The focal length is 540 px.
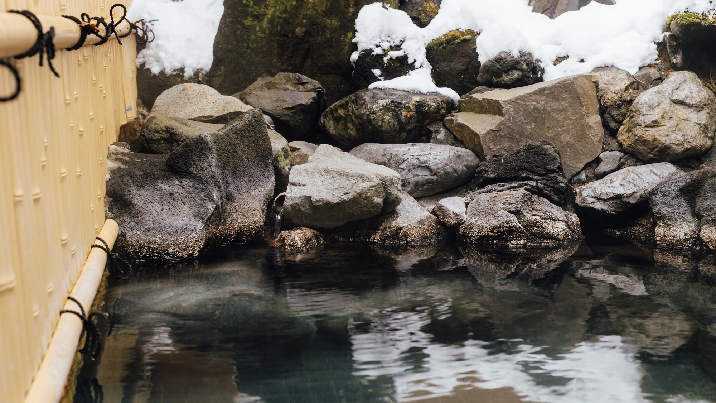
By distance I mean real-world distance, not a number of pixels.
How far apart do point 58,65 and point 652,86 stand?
868cm

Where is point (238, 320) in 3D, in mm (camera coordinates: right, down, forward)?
(-919, 912, 4117)

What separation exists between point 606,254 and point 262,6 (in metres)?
6.65

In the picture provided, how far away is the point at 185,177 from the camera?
569 centimetres

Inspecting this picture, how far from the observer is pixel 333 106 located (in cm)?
880

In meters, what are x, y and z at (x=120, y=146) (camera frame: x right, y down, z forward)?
(-2.59, -0.60, 5.84)

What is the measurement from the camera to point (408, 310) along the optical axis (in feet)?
14.5

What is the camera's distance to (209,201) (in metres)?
5.72

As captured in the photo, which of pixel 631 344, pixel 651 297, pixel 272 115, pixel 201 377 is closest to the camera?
pixel 201 377

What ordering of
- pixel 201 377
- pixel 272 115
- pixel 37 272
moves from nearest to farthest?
pixel 37 272 < pixel 201 377 < pixel 272 115

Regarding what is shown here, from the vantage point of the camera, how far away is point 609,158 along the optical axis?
8180 millimetres

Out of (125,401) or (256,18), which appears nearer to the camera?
(125,401)

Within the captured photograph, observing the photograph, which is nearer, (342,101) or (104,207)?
(104,207)

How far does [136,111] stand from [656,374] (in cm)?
733

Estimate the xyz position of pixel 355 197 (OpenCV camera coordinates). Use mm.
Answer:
(-27, -50, 6238)

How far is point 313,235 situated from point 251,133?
1441 mm

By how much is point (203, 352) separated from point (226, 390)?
0.54 m

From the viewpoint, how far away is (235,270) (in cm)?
539

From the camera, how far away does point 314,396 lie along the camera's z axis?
3.07m

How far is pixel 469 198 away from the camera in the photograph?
7.46 meters

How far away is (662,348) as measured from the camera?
3.71 meters

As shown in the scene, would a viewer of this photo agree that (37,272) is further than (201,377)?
No

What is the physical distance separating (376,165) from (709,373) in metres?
4.47
